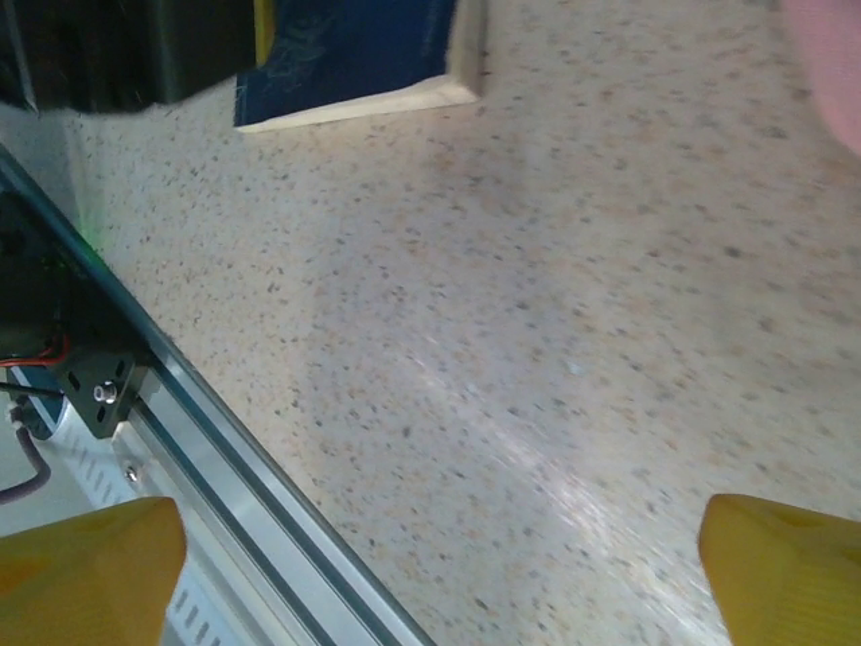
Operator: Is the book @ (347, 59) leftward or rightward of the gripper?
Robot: Left.
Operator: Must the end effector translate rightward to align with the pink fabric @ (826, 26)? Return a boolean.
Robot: True
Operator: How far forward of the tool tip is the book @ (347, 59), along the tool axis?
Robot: 0.175 meters.
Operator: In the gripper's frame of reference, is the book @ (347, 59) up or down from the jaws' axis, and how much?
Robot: Up by 0.076 meters.
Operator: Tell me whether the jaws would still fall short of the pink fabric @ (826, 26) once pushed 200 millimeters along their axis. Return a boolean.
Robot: False
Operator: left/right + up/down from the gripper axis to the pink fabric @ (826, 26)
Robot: Right by 0.111 meters; up by 0.084 meters.
